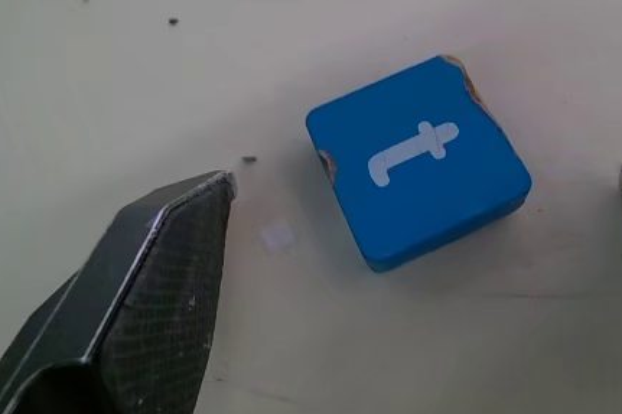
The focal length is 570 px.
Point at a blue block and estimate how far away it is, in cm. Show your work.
Position in the image: (423, 168)
Endpoints: (336, 196), (495, 123)
Apparent size = √((495 - 336)² + (196 - 123)²) = 175 px
Physical size ≈ 3.1 cm
Depth = focal length × physical size / apparent size = 570 × 3.1 / 175 = 10.1 cm
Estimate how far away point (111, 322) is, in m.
0.059
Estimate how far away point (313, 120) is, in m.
0.103
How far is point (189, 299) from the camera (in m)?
0.078
